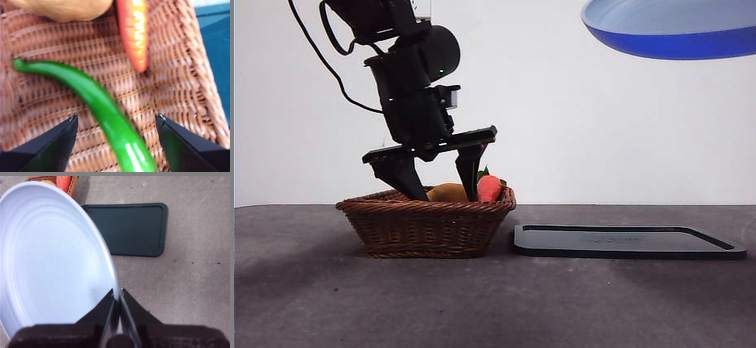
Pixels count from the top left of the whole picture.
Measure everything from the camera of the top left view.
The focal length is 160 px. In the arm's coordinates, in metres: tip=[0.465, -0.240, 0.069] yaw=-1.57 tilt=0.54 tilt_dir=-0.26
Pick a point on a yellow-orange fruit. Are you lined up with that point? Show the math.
Yellow-orange fruit: at (64, 9)
Spot straight below the gripper: (115, 118)
Offset right in the picture ≈ -0.046 m
Offset up in the picture ≈ 0.092 m
Picture right, in the arm's axes = (cos(yaw), sin(yaw)) = (cos(-1.57), sin(-1.57)) = (0.001, -1.000)
Picture up, in the arm's axes = (-sin(yaw), cos(yaw)) = (1.000, 0.001)
Move = offset right × picture right + offset up × picture up = -0.046 × (0.001, -1.000) + 0.092 × (1.000, 0.001) = (0.092, 0.046) m
Target = tip + move = (0.465, -0.240) + (0.092, 0.046) = (0.557, -0.194) m
Length of the move = √(0.092² + 0.046²) = 0.103 m
Lined up (within 0.02 m)? 0.103 ≥ 0.02, so no
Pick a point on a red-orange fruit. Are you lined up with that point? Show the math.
Red-orange fruit: at (135, 32)
Spot straight below the gripper: (115, 118)
Offset right in the picture ≈ 0.018 m
Offset up in the picture ≈ 0.082 m
Picture right, in the arm's axes = (cos(yaw), sin(yaw)) = (cos(-1.57), sin(-1.57)) = (0.001, -1.000)
Picture up, in the arm's axes = (-sin(yaw), cos(yaw)) = (1.000, 0.001)
Move = offset right × picture right + offset up × picture up = 0.018 × (0.001, -1.000) + 0.082 × (1.000, 0.001) = (0.082, -0.018) m
Target = tip + move = (0.465, -0.240) + (0.082, -0.018) = (0.547, -0.258) m
Length of the move = √(0.082² + (-0.018)²) = 0.084 m
Lined up (within 0.02 m)? 0.084 ≥ 0.02, so no
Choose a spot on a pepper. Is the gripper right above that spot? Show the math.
Pepper: at (104, 107)
Spot straight below the gripper: (115, 118)
Offset right in the picture ≈ -0.010 m
Offset up in the picture ≈ 0.009 m
Picture right, in the arm's axes = (cos(yaw), sin(yaw)) = (cos(-1.57), sin(-1.57)) = (0.001, -1.000)
Picture up, in the arm's axes = (-sin(yaw), cos(yaw)) = (1.000, 0.001)
Move = offset right × picture right + offset up × picture up = -0.010 × (0.001, -1.000) + 0.009 × (1.000, 0.001) = (0.009, 0.010) m
Target = tip + move = (0.465, -0.240) + (0.009, 0.010) = (0.474, -0.230) m
Length of the move = √(0.009² + 0.010²) = 0.013 m
Lined up (within 0.02 m)? 0.013 < 0.02, so yes
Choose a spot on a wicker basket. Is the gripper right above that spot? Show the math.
Wicker basket: at (169, 82)
Spot straight below the gripper: (115, 118)
Offset right in the picture ≈ 0.056 m
Offset up in the picture ≈ 0.036 m
Picture right, in the arm's axes = (cos(yaw), sin(yaw)) = (cos(-1.57), sin(-1.57)) = (0.001, -1.000)
Picture up, in the arm's axes = (-sin(yaw), cos(yaw)) = (1.000, 0.001)
Move = offset right × picture right + offset up × picture up = 0.056 × (0.001, -1.000) + 0.036 × (1.000, 0.001) = (0.036, -0.056) m
Target = tip + move = (0.465, -0.240) + (0.036, -0.056) = (0.501, -0.296) m
Length of the move = √(0.036² + (-0.056)²) = 0.067 m
Lined up (within 0.02 m)? 0.067 ≥ 0.02, so no
